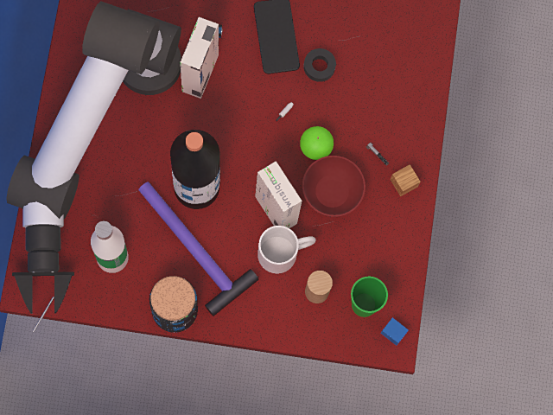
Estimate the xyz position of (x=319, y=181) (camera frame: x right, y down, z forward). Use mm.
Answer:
(82, -51, 2898)

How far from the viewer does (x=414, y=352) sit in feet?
9.280

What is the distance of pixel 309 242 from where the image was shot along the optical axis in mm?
2834

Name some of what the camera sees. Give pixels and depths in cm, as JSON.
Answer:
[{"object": "bottle", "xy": [109, 247], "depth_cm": 268.4}, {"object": "cup", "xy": [368, 296], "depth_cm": 284.7}]

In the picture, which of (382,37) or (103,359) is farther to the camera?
(103,359)

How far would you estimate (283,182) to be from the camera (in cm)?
271.4

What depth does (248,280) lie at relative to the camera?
111.16 inches

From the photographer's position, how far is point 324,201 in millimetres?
2889

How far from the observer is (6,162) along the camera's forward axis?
3.160 metres

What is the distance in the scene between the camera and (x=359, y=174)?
286.7 cm

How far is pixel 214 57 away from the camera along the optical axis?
9.551ft

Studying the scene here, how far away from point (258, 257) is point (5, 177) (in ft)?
2.147

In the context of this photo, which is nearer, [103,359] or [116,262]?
[116,262]

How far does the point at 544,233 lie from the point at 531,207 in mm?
71

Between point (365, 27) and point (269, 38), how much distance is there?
0.633 feet

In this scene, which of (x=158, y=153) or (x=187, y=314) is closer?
(x=187, y=314)

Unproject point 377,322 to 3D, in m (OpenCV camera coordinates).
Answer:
(0.190, 0.218, 2.839)

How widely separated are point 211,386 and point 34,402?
401 millimetres
